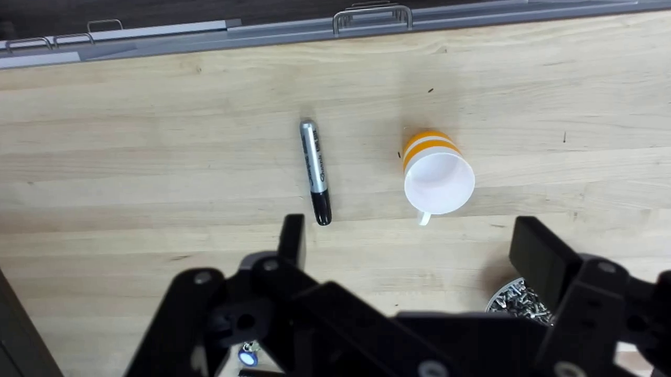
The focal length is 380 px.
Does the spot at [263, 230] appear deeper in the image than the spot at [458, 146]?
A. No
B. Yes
B
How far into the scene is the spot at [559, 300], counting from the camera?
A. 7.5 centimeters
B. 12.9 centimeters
B
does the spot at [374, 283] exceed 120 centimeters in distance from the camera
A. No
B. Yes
A
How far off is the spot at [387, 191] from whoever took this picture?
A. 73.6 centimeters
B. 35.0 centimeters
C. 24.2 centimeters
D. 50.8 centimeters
D
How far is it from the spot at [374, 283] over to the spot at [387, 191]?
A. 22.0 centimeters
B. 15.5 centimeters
B
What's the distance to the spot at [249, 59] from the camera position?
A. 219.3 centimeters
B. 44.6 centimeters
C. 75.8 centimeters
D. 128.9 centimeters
B
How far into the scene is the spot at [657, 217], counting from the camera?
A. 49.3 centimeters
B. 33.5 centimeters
A
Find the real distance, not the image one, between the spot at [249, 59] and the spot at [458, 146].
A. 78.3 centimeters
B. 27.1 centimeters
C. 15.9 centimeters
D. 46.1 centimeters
B
